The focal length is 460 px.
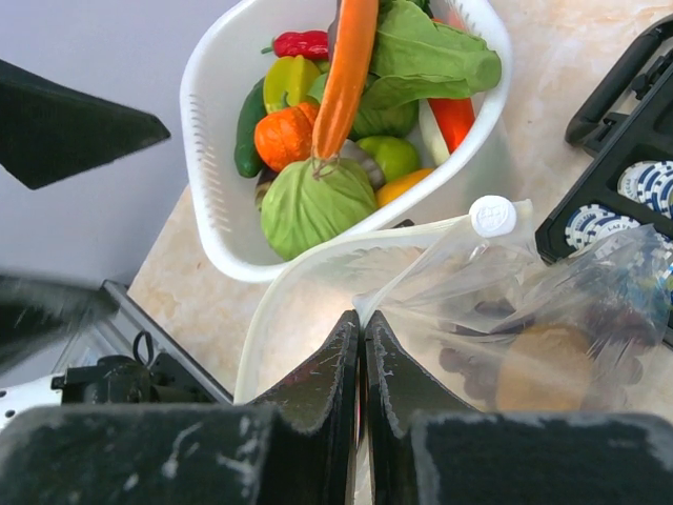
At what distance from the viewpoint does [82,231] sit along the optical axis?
0.700 meters

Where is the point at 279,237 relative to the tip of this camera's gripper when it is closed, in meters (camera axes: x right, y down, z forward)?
(-0.054, -0.034, 0.220)

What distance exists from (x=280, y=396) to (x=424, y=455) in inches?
2.03

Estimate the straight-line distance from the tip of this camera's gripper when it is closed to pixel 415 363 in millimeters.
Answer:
51

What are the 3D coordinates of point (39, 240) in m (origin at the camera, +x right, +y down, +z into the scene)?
(-0.412, -0.017, 0.665)

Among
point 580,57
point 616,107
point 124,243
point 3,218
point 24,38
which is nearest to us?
point 616,107

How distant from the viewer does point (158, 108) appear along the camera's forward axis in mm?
702

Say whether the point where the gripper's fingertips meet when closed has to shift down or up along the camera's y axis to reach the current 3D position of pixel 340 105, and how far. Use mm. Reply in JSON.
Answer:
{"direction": "up", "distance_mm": 127}

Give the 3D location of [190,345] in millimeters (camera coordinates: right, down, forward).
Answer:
(-184, 118, 593)

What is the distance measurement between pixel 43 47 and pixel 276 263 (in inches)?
17.62

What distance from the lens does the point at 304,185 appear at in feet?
1.180

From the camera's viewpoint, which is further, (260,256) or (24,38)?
(24,38)

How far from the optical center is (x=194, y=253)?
64.6cm

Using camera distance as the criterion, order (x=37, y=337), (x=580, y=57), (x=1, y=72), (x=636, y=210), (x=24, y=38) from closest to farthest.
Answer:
(x=37, y=337) < (x=1, y=72) < (x=636, y=210) < (x=580, y=57) < (x=24, y=38)

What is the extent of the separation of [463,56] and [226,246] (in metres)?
0.234

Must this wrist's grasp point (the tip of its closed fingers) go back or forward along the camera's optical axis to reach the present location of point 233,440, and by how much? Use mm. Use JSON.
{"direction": "back", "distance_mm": 116}

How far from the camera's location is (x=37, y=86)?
192 millimetres

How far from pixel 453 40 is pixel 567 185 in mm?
180

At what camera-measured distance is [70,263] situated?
706 millimetres

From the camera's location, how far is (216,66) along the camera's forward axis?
524 mm

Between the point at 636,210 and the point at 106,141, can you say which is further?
the point at 636,210

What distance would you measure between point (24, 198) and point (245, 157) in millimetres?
364

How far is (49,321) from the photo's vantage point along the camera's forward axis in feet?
0.468

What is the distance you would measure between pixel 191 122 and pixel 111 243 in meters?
0.351

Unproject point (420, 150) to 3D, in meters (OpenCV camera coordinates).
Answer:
(0.084, -0.101, 0.448)

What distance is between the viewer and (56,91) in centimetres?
19.5
